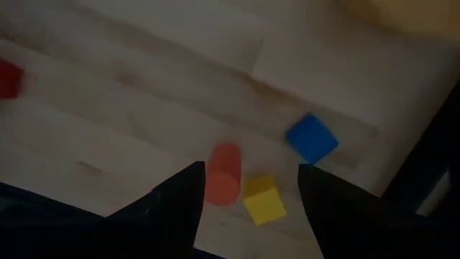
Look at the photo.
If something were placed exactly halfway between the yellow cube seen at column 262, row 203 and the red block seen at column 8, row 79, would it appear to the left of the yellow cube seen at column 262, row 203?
yes
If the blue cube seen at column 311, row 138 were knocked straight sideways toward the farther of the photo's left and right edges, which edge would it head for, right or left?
left
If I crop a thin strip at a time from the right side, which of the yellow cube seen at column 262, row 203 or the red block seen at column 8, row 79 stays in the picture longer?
the red block
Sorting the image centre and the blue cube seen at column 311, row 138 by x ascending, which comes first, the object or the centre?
the centre
